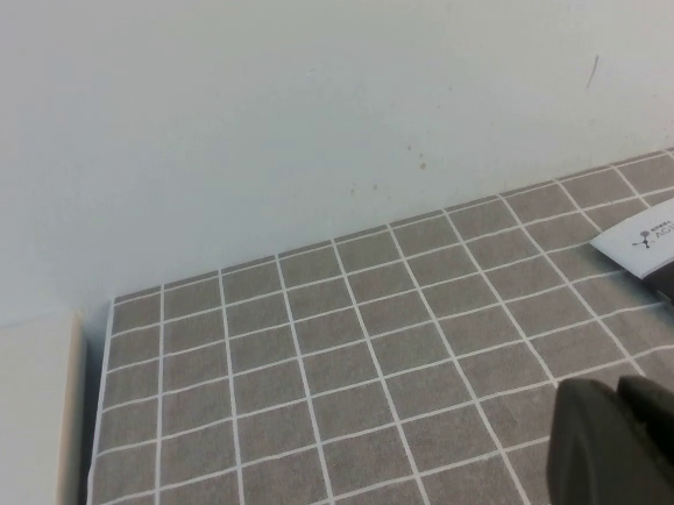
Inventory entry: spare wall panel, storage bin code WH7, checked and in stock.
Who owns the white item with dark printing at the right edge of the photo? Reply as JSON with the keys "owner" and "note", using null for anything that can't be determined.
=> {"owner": null, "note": "The photo can't show who owns the item."}
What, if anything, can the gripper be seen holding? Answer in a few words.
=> Nothing that can be seen
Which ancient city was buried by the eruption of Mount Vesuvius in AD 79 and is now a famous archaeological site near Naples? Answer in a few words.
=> Pompeii
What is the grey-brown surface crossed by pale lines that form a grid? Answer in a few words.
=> A tiled or tile-patterned surface
The spot at (19, 417) is how far from the camera, in centimetres?
=> 52.1
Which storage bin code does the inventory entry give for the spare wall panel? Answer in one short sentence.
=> The storage bin code for the spare wall panel is WH7.
